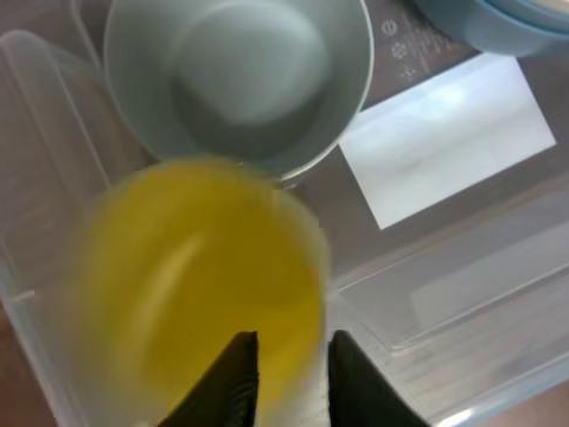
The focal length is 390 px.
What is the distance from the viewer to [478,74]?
0.773ft

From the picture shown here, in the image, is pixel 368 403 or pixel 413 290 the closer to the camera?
pixel 368 403

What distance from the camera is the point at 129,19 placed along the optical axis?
0.180 m

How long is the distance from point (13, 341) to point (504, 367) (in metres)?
0.312

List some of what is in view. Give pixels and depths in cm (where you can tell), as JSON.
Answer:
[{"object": "white label", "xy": [447, 135], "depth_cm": 23.7}, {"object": "blurred yellow round vessel", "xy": [198, 273]}, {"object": "small pale grey-blue bowl", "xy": [234, 71], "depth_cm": 21.9}]

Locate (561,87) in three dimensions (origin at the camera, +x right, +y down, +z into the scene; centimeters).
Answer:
(17.3, -7.9, 23.8)

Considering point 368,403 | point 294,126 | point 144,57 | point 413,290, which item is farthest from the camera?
point 413,290

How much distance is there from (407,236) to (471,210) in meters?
0.043

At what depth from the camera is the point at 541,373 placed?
0.804 ft

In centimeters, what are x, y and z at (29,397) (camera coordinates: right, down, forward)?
(-16.5, 11.9, 24.4)

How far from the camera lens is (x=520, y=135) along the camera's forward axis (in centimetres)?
23.8

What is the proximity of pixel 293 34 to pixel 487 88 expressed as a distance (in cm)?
12.4

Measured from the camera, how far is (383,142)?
237mm

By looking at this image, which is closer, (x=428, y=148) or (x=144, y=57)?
(x=144, y=57)

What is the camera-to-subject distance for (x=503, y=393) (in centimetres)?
24.5

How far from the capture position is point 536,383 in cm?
24.6

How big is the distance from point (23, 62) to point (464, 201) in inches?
9.36

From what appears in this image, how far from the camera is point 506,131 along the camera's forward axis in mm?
237
